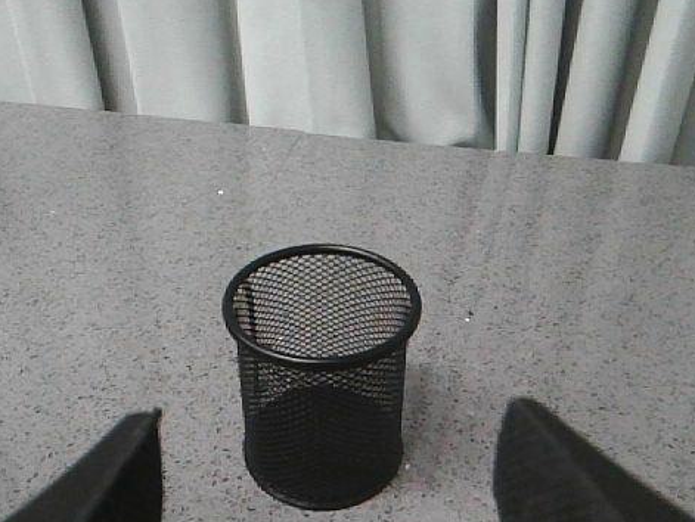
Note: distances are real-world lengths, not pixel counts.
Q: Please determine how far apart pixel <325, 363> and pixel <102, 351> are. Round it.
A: Around 20 centimetres.
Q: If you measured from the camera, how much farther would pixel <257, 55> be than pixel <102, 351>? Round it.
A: Around 25 centimetres.
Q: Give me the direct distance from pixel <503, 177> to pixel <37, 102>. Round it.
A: Around 48 centimetres.
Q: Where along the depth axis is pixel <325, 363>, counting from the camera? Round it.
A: Around 29 centimetres.
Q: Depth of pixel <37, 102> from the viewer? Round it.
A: Around 75 centimetres.
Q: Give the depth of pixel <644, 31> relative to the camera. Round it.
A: Around 66 centimetres.
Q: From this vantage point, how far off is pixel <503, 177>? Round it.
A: Around 63 centimetres.
